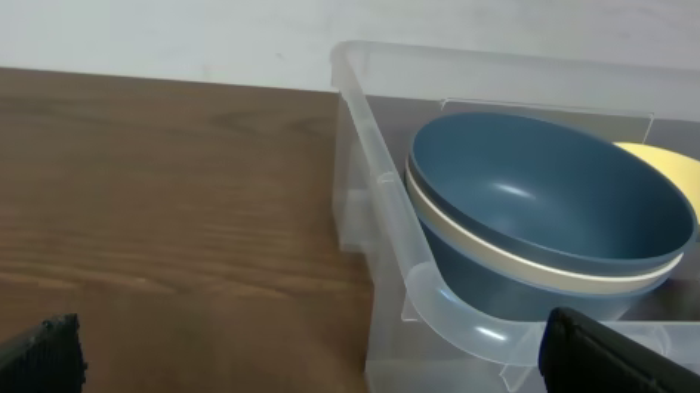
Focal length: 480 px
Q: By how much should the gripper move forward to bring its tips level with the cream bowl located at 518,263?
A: 127 mm or so.
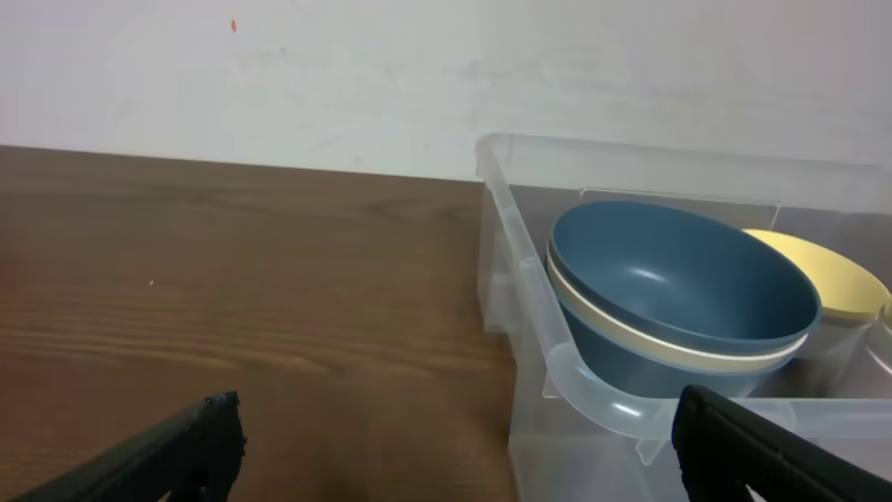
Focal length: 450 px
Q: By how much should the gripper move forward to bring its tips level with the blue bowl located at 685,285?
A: 232 mm or so.
